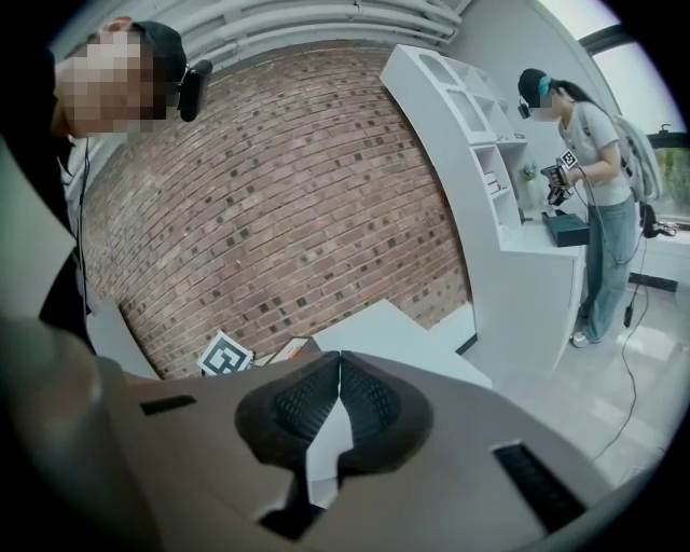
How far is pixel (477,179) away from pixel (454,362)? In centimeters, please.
Close to 75.1 centimeters.
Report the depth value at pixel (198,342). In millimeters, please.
684 millimeters, roughly.
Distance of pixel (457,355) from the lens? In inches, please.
About 12.9 inches.
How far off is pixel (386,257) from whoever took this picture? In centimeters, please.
It's 81.3 centimeters away.
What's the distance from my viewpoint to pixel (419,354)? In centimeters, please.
39.8 centimeters or so.
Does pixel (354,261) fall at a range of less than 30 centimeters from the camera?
no
